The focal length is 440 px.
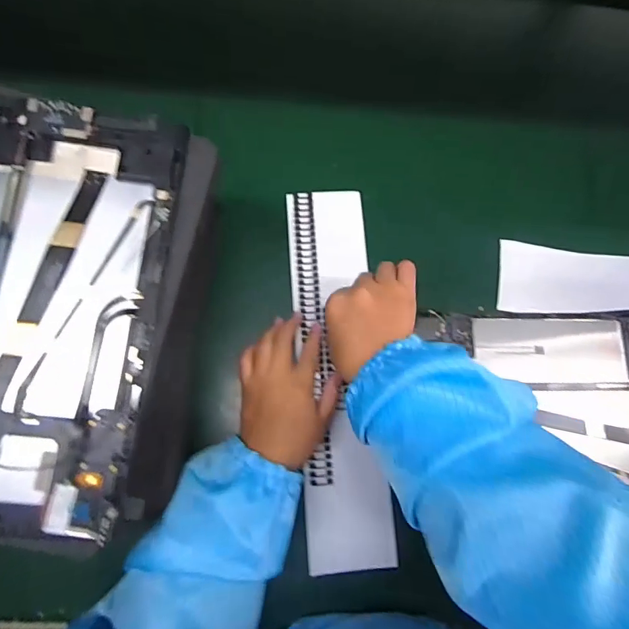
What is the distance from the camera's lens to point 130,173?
0.264m

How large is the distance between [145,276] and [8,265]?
0.074 m

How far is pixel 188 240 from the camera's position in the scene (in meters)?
0.265

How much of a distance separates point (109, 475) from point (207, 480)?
109mm

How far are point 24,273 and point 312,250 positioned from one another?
0.811 ft

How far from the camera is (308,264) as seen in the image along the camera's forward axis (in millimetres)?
428

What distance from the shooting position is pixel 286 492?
0.332m

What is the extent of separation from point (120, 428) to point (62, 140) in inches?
6.86

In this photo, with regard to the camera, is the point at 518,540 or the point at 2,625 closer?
the point at 518,540

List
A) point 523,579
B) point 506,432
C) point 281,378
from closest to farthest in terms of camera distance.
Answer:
point 523,579, point 506,432, point 281,378

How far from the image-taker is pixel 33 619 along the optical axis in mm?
355

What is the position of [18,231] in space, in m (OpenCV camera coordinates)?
(-0.167, -0.047, 0.250)

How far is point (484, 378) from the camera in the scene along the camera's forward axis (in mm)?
265

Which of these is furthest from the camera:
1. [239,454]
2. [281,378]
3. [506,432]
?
[281,378]

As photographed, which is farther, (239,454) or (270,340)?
(270,340)

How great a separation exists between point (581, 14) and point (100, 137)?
698 millimetres

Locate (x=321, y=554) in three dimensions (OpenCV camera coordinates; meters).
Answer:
(0.006, 0.203, 0.375)

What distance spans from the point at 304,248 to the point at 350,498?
9.17 inches

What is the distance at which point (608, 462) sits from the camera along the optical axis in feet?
1.178

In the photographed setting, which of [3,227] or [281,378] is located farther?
[281,378]

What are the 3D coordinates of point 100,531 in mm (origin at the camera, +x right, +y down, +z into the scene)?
(-108, 109, 224)

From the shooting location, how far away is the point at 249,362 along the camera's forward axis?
380 mm

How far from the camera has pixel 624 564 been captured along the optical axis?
0.768 feet
